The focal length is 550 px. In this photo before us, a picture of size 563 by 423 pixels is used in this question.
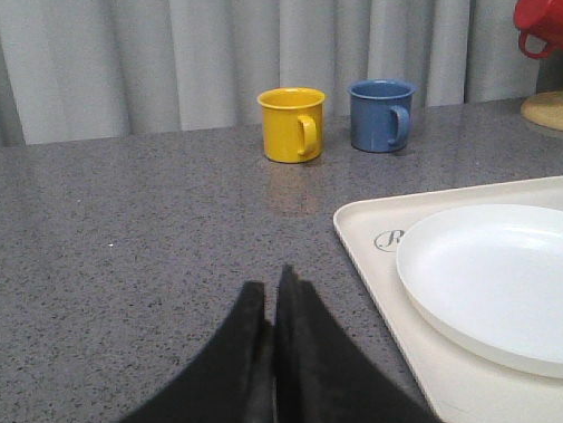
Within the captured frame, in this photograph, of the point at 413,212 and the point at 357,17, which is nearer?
the point at 413,212

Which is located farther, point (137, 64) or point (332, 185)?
point (137, 64)

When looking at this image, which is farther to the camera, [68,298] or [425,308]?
[68,298]

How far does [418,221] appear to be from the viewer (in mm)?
479

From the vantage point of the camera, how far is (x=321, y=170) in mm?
594

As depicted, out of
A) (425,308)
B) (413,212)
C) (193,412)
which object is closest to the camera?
(193,412)

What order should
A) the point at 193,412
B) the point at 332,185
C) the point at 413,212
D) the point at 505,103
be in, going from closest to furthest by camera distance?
the point at 193,412 → the point at 413,212 → the point at 332,185 → the point at 505,103

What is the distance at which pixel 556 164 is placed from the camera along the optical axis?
0.58 meters

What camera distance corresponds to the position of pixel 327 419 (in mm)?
69

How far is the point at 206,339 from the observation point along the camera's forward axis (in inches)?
13.99

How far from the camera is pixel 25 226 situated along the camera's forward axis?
0.51 m

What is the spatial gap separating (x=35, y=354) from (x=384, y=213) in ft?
0.98

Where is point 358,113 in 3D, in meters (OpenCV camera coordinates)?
(0.089, -0.113, 0.628)

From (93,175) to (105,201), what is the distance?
0.08 metres

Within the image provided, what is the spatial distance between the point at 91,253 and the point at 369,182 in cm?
27.6

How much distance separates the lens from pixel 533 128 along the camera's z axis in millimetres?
675

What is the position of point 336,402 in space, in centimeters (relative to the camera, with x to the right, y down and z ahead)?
(0.7, 2.5, 7.2)

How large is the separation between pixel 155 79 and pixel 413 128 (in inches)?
13.29

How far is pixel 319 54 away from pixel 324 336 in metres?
0.67

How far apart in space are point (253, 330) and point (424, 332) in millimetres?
281

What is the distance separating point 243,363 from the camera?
0.08 meters

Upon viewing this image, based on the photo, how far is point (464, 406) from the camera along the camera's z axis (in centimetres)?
30.0

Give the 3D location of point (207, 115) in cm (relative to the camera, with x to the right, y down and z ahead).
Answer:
(-9.8, -12.7, 72.3)
